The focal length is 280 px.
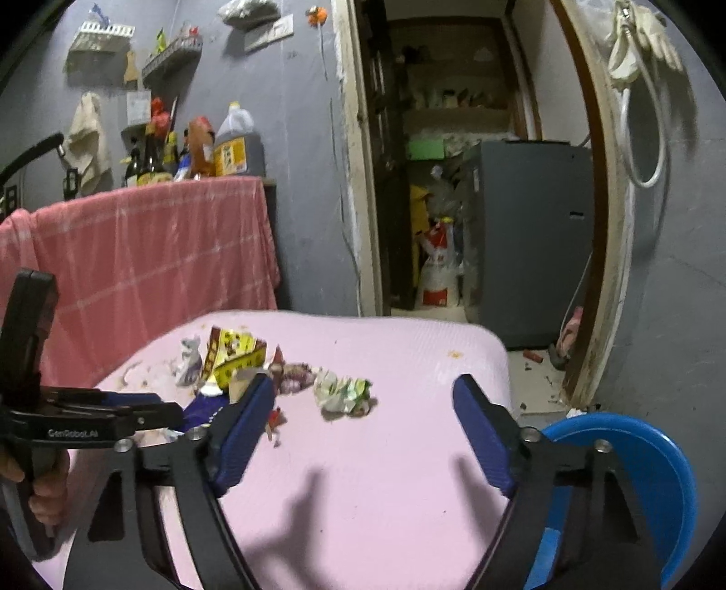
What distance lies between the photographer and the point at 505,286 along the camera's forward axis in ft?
3.189

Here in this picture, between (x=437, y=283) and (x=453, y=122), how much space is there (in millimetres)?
1119

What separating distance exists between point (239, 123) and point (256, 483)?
0.793 metres

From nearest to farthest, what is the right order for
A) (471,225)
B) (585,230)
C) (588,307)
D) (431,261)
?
(588,307) → (585,230) → (471,225) → (431,261)

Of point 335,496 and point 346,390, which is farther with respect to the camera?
point 346,390

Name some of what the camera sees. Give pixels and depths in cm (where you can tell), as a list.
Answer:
- blue basin (645, 459)
- grey cabinet (531, 236): 87.5 cm
- crumpled green-white paper (343, 390): 20.2 cm
- pink cloth (150, 254): 35.3 cm

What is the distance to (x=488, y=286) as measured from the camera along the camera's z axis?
99.1 cm

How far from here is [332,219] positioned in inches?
27.34

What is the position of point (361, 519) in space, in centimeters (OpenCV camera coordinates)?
(0.1, 11.5, 11.4)

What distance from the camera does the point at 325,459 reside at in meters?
0.157

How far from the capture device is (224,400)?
204 mm

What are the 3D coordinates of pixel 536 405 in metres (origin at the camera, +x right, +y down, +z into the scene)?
(0.601, 0.354, 0.767)

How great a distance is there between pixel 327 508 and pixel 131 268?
42.1 centimetres

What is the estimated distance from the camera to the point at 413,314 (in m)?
1.560

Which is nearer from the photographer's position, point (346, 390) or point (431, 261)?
point (346, 390)

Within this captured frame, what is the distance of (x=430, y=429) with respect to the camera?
0.573 feet

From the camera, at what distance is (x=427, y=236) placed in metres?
1.531

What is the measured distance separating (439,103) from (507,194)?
1.166 m
